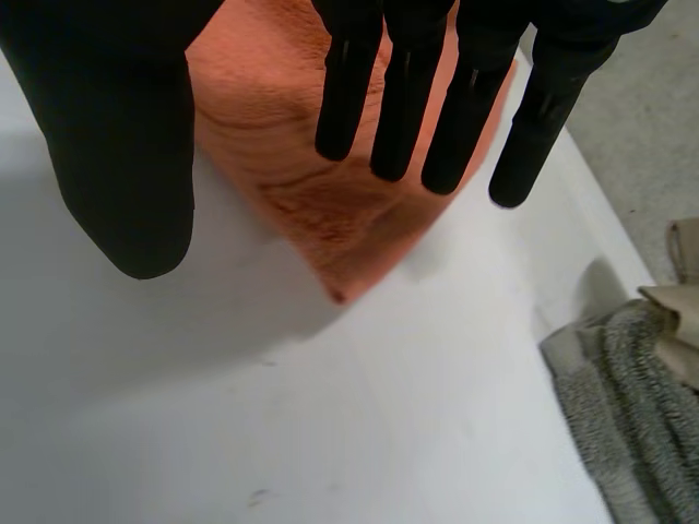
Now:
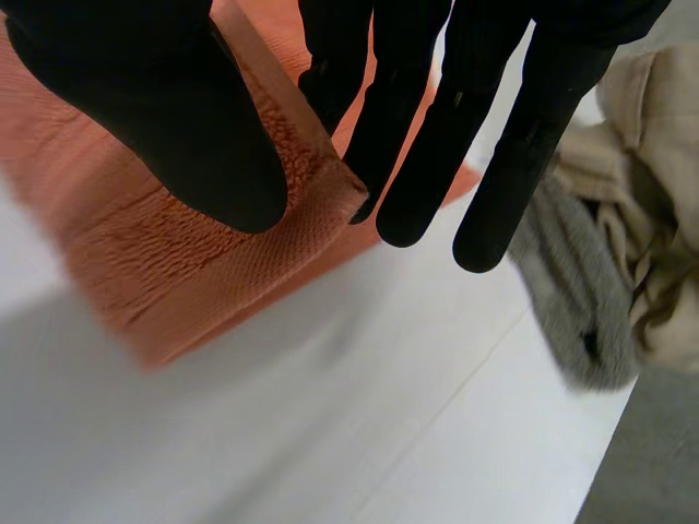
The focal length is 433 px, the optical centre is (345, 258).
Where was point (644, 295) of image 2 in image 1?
out of view
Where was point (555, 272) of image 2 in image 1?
[664, 508]
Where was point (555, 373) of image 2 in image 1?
out of view
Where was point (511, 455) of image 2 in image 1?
out of view
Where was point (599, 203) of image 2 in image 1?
out of view
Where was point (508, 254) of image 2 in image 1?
[583, 465]
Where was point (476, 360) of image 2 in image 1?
out of view
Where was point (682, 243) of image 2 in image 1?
out of view
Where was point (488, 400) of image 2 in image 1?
out of view
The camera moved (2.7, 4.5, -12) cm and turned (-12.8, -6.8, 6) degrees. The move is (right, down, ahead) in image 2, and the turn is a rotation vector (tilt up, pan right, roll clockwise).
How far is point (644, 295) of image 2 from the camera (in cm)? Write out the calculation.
Match in image 1: out of view, so can't triangulate
Depth: about 30.4 cm
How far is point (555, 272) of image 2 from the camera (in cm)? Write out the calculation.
Match in image 1: (664, 508)
Lens distortion: small
With the camera's turn undone = (664, 508) rotated by (12.8, 6.8, -6) degrees = (736, 374)
Shift in x = 736 - 555 = 181 px
Pixels from centre = 736 - 345 = 391 px
Depth = (focal length * move right - pixels from centre * move ahead) / shift = (433 * 2.7 - 391 * (-12)) / 181 = (1169.1 - (-4692)) / 181 = 5861.1 / 181 = 32.4 cm
